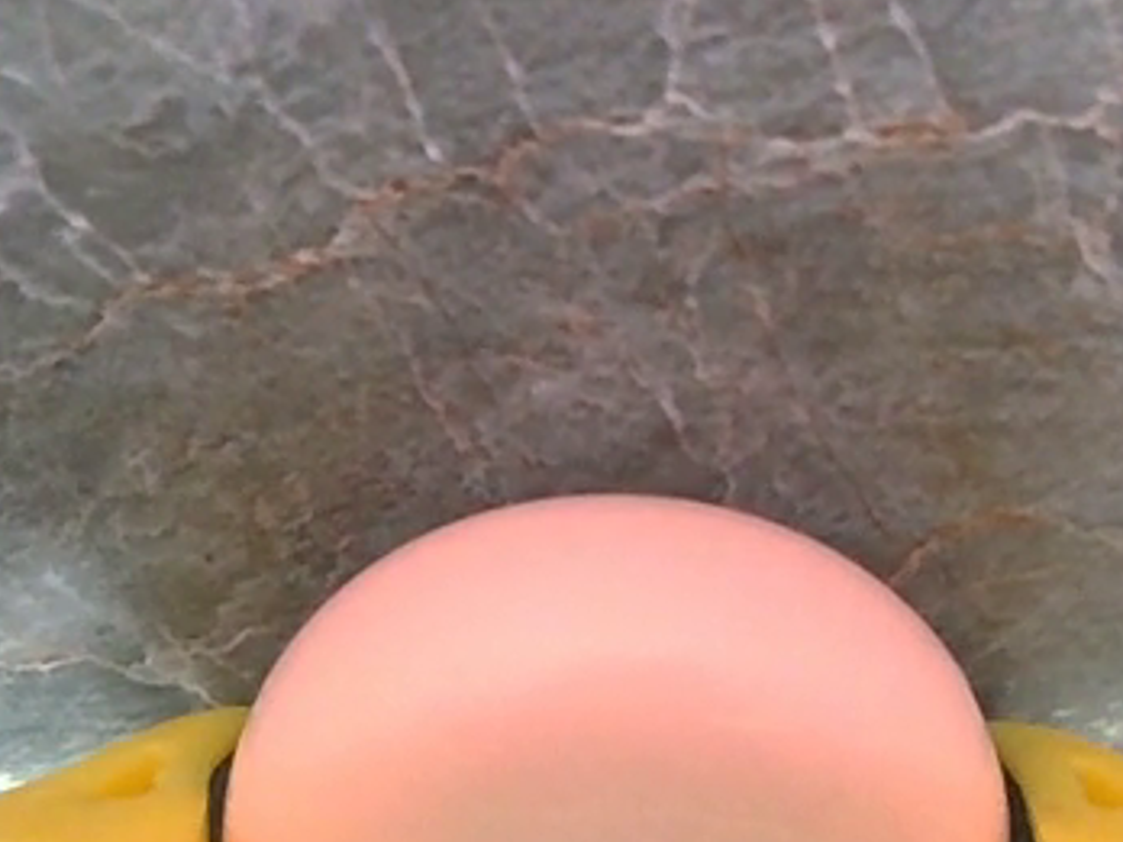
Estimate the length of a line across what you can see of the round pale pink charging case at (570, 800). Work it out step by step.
Actual size ≈ 4.8 cm
Endpoints: (227, 800), (1001, 800)
Size in the image = 1001 - 227 = 774 px
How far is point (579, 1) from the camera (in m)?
0.066
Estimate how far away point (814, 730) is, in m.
0.073
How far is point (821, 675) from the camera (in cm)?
7.4
